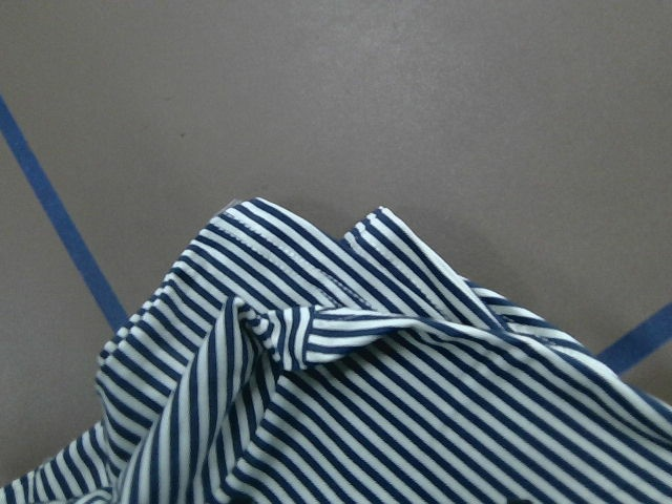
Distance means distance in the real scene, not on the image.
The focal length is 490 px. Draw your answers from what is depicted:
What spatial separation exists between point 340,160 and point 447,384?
10.2 centimetres

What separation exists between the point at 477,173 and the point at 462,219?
2.0 centimetres

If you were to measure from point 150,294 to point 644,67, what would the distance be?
225 millimetres

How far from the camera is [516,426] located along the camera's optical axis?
0.164 metres

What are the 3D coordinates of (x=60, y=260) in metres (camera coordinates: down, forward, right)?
(0.005, 0.235, -0.134)

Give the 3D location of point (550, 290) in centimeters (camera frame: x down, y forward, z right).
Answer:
(1.5, 18.1, 8.0)

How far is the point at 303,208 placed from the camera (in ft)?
0.689

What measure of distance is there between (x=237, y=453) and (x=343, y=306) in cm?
6.7

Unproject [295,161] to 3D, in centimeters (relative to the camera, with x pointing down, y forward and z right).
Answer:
(-4.0, 21.5, -1.8)

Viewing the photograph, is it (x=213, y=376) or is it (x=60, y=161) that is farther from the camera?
(x=60, y=161)

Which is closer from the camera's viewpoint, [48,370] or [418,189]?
[418,189]

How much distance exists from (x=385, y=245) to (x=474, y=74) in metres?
0.083

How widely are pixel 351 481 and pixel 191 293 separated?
3.62 inches

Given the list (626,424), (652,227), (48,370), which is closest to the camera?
(626,424)

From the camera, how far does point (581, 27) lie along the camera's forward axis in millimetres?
195

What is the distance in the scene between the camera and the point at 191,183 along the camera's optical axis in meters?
0.225

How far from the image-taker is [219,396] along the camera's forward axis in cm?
17.2

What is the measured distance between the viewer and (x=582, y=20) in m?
0.195

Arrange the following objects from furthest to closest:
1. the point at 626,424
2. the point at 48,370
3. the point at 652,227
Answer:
the point at 48,370
the point at 652,227
the point at 626,424

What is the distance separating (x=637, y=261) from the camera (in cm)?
17.6

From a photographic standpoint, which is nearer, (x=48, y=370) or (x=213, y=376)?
(x=213, y=376)

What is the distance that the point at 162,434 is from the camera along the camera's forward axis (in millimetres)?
168

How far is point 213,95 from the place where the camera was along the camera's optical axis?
23.0 centimetres
